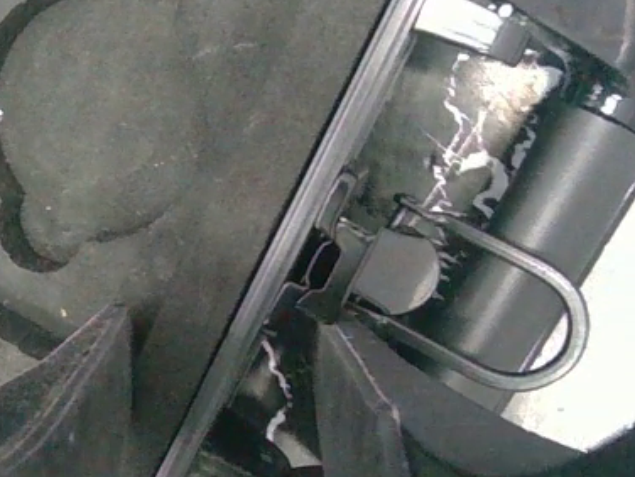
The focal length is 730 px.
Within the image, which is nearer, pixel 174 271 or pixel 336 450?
pixel 336 450

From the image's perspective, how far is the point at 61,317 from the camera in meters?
0.160

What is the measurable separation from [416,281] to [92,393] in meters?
0.077

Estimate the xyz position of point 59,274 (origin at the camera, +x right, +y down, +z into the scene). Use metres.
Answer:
(-0.058, 0.008, 0.158)

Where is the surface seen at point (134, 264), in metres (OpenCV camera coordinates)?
(-0.040, 0.006, 0.156)

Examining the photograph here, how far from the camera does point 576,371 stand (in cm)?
17.9

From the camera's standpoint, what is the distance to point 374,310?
15.5 centimetres

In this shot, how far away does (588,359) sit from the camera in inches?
7.02

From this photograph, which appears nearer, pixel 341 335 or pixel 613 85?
pixel 341 335

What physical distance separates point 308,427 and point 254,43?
0.080 m

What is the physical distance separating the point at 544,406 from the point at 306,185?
0.090m

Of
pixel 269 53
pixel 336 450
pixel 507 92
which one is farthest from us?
pixel 507 92

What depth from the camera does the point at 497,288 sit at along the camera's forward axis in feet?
0.503

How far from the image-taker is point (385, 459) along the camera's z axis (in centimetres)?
7.4

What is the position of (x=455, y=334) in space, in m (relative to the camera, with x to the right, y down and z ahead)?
(0.028, 0.019, 0.154)

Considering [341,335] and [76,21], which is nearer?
[341,335]

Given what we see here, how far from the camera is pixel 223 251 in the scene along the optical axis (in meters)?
0.137

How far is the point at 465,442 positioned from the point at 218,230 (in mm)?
70

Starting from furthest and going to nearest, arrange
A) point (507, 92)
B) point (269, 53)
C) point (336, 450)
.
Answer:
point (507, 92) > point (269, 53) > point (336, 450)

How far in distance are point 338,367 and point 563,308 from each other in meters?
0.067

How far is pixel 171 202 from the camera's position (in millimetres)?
155

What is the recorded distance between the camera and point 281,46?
139 mm

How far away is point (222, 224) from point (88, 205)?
0.135 ft
